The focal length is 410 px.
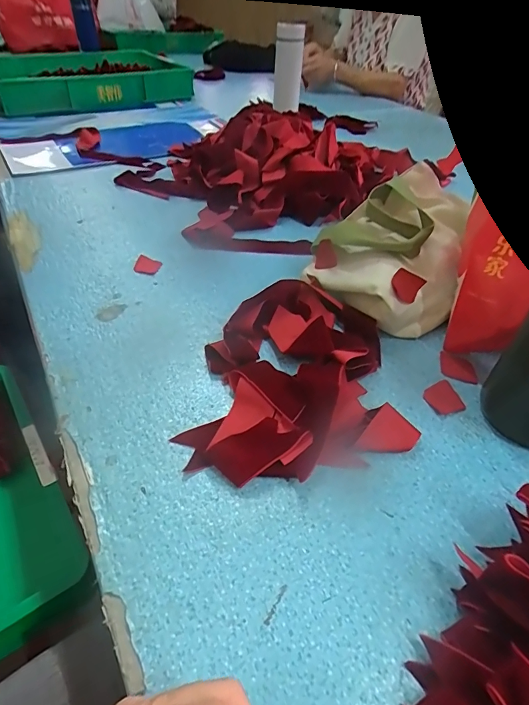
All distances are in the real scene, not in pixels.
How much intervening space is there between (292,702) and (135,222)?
615 millimetres

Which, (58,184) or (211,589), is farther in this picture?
(58,184)

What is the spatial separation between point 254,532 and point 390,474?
0.120 metres

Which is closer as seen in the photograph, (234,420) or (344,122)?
(234,420)

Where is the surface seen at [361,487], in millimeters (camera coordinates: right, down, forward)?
(76, 106, 319)

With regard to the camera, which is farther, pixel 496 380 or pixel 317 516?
pixel 496 380

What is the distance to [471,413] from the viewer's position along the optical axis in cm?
37.9

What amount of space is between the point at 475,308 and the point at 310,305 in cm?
16.8

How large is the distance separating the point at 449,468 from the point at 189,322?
29.8cm

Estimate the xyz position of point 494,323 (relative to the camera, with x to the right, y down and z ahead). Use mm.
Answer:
(222, -28, 393)

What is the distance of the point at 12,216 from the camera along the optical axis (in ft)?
2.064

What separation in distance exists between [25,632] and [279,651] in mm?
344

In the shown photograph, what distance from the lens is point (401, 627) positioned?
251mm

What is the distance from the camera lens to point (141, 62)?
48.74 inches

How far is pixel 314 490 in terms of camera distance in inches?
12.38

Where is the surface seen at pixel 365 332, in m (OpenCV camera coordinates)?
(0.108, -0.022, 0.435)

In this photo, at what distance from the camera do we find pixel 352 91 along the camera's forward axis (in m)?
1.401

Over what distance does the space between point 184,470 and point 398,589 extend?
0.173 m

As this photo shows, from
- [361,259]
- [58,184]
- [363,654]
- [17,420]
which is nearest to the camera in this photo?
[363,654]

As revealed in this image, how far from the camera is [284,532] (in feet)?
0.955

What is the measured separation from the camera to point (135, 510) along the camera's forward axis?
296 mm

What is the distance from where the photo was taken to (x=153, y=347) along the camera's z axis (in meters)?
0.427

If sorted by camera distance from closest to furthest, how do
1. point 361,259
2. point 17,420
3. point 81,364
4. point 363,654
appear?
point 363,654 < point 81,364 < point 361,259 < point 17,420
